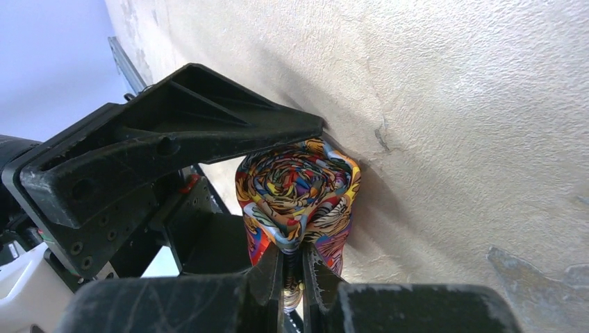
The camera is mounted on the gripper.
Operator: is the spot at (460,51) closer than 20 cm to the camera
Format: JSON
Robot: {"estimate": true}
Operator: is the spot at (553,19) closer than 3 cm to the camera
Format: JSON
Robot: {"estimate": false}
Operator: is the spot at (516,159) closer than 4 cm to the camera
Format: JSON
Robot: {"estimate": false}
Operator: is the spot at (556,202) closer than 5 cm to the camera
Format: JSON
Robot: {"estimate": false}
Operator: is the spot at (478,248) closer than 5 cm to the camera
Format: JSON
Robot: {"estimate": false}
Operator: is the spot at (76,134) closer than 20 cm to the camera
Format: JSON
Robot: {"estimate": true}
